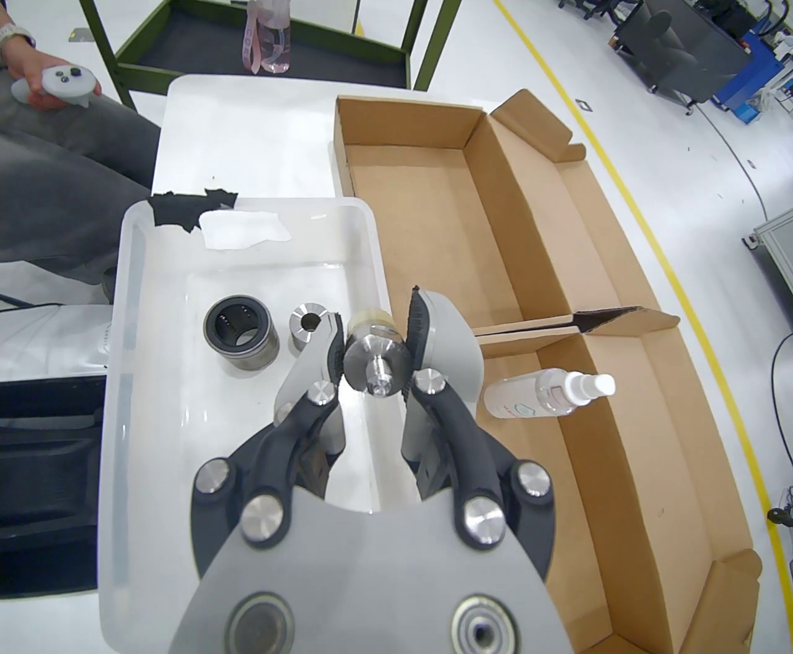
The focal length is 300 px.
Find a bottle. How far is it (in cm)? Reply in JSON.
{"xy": [544, 392], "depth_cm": 24.0}
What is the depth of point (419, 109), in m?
0.39
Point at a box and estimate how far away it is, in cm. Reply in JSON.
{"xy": [619, 497], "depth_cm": 27.2}
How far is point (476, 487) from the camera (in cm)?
6.3
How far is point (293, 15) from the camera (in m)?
1.42
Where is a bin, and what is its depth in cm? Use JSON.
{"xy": [115, 434], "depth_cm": 17.2}
